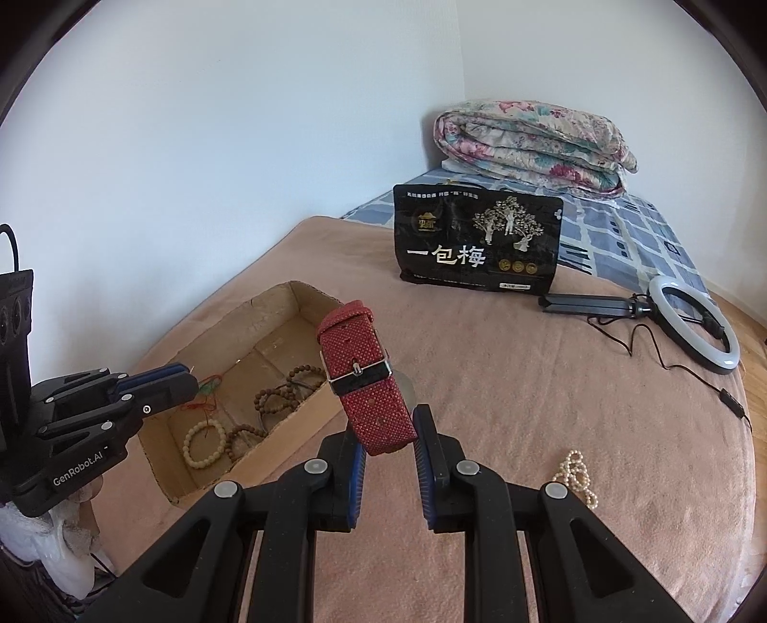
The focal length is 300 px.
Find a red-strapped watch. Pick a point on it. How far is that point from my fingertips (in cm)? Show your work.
Where the fingertips would meet: at (388, 414), depth ≈ 12.9 cm
Red-strapped watch: at (355, 360), depth ≈ 9.0 cm
Forward = object depth - fingertip depth = 9.0 - 12.9 = -3.9 cm
Right of the fingertips ≈ -1.0 cm
Down from the fingertips ≈ -2.8 cm
Distance = sqrt(forward^2 + right^2 + down^2) = sqrt((-3.9)^2 + (-1.0)^2 + (-2.8)^2) = 4.9 cm
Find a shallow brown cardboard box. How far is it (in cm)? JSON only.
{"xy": [262, 338], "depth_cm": 36.9}
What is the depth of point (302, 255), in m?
0.536
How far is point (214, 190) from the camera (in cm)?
41.8
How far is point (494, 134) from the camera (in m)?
0.802
